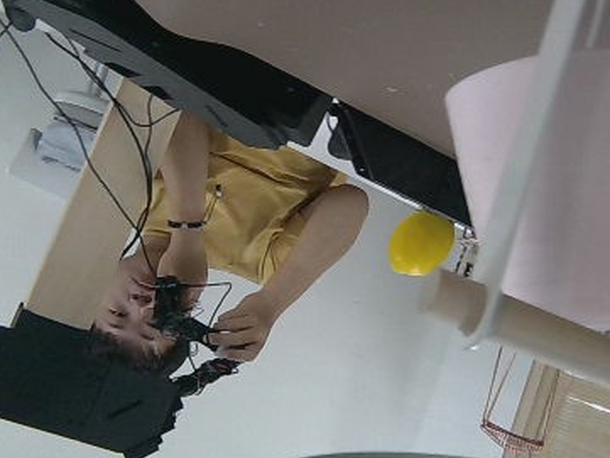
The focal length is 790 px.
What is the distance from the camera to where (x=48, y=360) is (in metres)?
1.130

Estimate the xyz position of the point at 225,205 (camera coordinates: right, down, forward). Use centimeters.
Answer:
(-15.0, -4.5, 151.2)

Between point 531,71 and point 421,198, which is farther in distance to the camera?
point 421,198

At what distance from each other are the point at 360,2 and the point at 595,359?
30.3cm

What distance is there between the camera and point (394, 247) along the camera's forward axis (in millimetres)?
875

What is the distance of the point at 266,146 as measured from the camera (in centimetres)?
73.5

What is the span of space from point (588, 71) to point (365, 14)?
0.835ft

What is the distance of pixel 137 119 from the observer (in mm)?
1164

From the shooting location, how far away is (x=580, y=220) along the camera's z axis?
23.0 centimetres

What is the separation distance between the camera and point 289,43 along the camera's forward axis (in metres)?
0.560

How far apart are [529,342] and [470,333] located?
0.052 ft

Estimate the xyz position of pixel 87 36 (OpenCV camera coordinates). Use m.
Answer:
(-0.177, -0.157, 0.657)

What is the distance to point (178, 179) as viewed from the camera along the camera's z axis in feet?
4.519

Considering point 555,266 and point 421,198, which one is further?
point 421,198

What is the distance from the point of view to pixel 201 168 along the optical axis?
4.560 ft

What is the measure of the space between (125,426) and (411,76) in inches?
32.39

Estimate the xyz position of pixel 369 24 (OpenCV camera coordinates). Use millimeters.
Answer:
(39, -125, 476)

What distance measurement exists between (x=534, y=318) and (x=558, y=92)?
7.3cm

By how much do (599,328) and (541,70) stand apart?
82 mm

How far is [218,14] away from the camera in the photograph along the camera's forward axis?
21.64 inches
